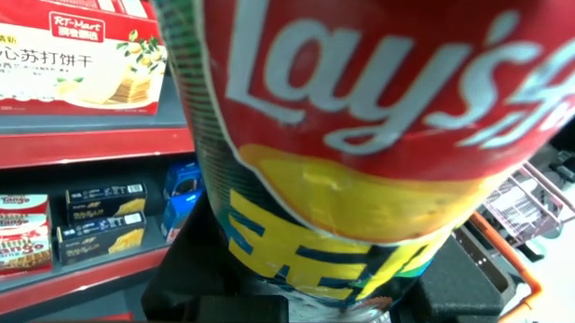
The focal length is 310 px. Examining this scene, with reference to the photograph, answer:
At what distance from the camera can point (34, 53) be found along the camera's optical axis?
31.9 centimetres

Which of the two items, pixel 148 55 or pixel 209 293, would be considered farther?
pixel 148 55

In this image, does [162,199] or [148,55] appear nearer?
[148,55]

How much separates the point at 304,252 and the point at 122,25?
378 millimetres

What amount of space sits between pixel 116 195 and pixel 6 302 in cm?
25.6

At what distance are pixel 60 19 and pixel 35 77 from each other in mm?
75

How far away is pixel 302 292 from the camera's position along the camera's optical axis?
0.244 ft

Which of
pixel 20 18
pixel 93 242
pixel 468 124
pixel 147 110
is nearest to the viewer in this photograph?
pixel 468 124

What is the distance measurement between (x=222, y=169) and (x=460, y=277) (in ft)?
0.22

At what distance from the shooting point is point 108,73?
37.2cm

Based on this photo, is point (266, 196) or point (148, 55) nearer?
point (266, 196)

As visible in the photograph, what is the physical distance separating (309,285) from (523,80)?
0.06 meters

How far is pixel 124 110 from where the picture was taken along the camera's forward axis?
0.42m

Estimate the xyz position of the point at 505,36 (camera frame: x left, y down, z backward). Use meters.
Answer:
(-0.026, -0.015, -0.037)

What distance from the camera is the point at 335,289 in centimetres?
7.2

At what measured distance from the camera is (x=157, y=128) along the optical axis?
17.48 inches

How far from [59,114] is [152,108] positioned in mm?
110

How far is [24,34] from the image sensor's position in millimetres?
303

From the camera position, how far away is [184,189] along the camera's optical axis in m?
0.78

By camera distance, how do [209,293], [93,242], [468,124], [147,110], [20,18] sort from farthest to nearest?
[93,242] > [147,110] > [20,18] > [209,293] > [468,124]

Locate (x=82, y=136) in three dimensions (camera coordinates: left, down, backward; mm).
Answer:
(258, -32, -385)

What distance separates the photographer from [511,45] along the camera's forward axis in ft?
0.12

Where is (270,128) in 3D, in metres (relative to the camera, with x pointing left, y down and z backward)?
(0.003, -0.005, -0.048)
